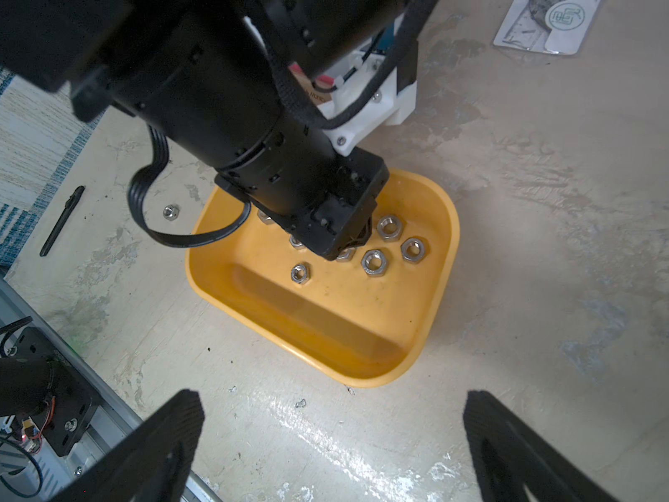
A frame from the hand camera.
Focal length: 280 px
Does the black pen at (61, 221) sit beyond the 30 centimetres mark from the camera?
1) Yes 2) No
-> 1
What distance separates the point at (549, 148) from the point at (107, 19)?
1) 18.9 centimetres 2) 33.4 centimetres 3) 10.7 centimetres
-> 2
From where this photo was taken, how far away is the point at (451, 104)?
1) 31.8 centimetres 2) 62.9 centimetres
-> 1
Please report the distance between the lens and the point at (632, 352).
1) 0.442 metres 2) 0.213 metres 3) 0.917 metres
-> 2
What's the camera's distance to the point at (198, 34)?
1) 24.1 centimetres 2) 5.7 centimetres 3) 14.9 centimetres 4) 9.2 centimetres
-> 4
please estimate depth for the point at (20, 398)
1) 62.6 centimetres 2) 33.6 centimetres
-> 2
